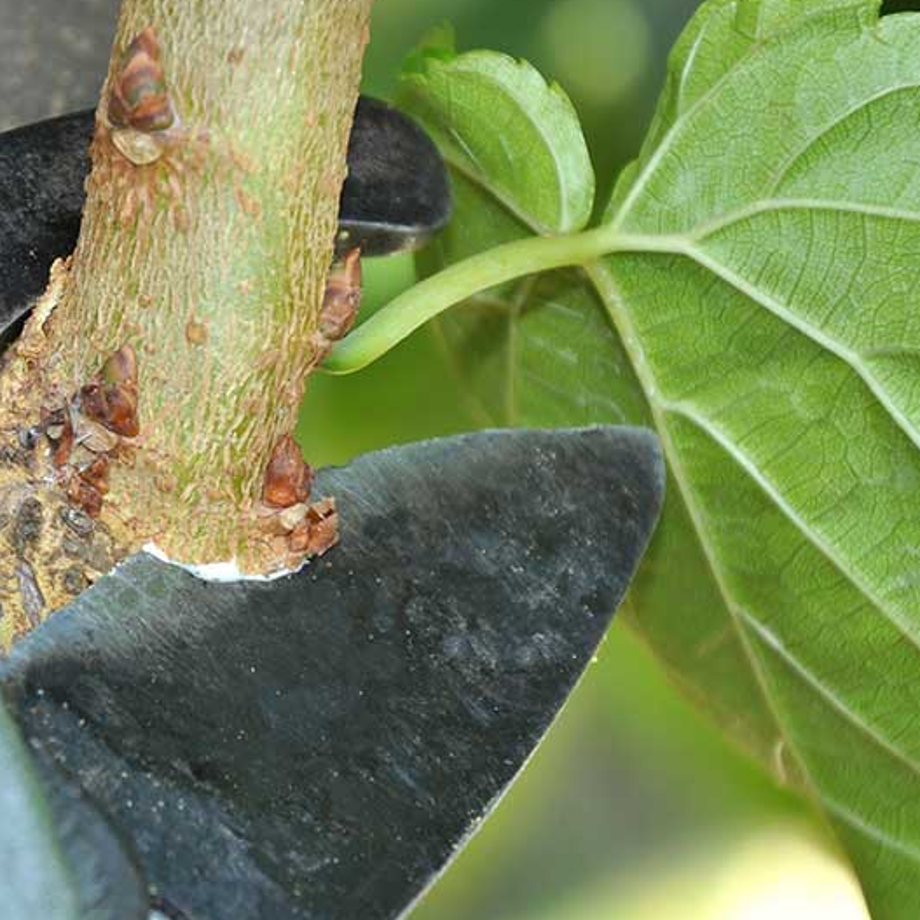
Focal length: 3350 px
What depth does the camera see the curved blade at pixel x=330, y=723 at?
Estimated at 19.8 cm.

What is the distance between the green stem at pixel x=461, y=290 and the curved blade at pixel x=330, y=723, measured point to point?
About 3.4 cm apart.

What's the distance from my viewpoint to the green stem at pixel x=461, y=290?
Somewhere near 21.7 cm.

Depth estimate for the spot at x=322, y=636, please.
20.1 cm from the camera.

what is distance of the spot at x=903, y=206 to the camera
Estimated at 21.8 cm.

